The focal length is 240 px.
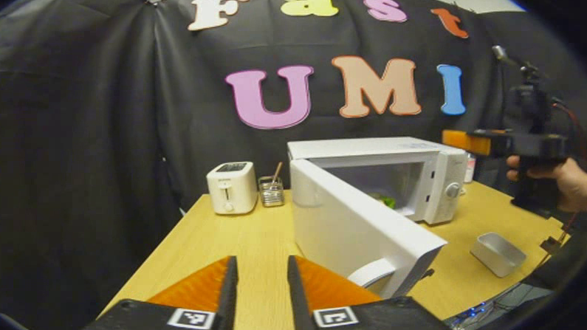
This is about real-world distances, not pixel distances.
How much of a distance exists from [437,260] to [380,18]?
95.3cm

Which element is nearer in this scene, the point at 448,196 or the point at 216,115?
the point at 448,196

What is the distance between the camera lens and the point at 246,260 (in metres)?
0.456

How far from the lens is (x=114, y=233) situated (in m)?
0.561

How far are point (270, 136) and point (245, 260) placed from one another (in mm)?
526

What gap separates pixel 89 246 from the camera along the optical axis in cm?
45.8

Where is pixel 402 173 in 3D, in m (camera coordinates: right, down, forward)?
(0.297, 0.022, 0.592)

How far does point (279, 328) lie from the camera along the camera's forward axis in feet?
0.857

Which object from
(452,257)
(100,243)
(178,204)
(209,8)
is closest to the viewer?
(452,257)

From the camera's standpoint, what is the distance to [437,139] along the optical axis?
34.75 inches

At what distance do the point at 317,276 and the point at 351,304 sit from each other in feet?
0.109

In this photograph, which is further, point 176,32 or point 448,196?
point 176,32

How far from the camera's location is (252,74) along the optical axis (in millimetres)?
775

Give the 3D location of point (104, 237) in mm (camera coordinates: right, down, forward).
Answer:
(-575, 253, 517)

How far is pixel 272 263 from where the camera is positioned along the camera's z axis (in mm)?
444

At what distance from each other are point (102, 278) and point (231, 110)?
81.4 cm

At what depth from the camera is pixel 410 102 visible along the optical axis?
0.830m

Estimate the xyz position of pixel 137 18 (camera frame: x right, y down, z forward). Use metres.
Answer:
(-0.563, -0.659, 0.580)

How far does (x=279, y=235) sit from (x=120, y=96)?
0.706 meters

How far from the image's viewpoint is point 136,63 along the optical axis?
25.20 inches

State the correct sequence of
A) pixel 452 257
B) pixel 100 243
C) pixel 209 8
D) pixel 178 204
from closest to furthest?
pixel 452 257
pixel 100 243
pixel 209 8
pixel 178 204

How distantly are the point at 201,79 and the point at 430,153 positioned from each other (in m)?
0.784

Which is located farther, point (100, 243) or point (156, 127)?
point (156, 127)
